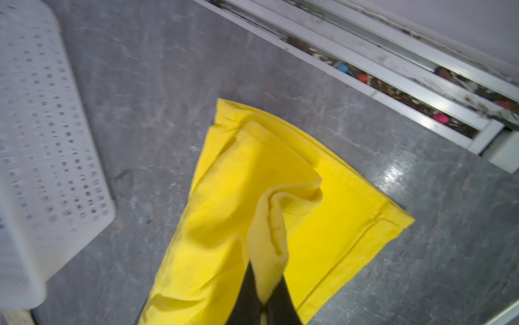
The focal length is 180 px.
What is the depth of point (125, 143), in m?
0.251
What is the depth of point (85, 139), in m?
0.242
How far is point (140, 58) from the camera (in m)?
0.220
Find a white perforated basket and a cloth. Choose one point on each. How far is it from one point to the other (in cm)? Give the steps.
White perforated basket: pixel (56, 205), depth ~ 19.9 cm
Cloth: pixel (330, 215), depth ~ 18.6 cm
Difference in the image plane ~ 29.5 cm
Depth difference = 19.9 - 18.6 = 1.3 cm
Straight-line distance = sqrt(difference in the image plane**2 + depth difference**2) = sqrt(29.5**2 + 1.3**2) = 29.5 cm
